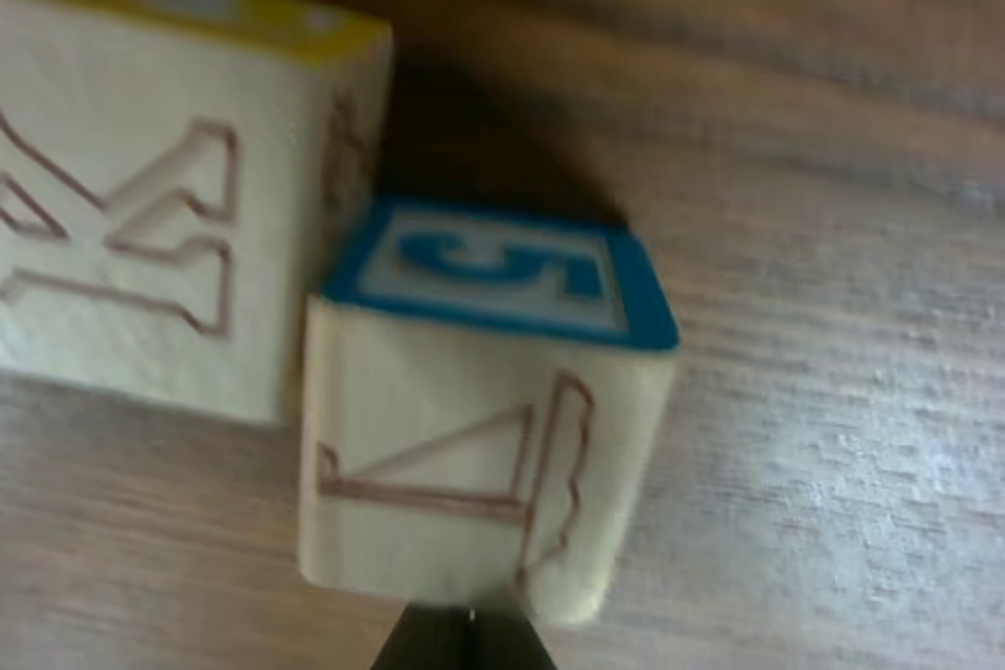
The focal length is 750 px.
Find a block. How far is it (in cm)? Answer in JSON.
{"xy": [492, 338], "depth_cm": 5.5}
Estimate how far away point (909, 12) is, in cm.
7.1
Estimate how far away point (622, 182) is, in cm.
8.0
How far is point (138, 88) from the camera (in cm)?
4.8
